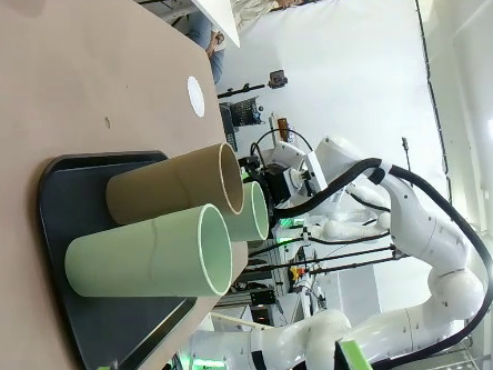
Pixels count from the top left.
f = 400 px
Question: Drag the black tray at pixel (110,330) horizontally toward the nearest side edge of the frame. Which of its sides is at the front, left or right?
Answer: left

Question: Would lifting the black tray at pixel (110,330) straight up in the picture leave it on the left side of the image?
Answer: yes

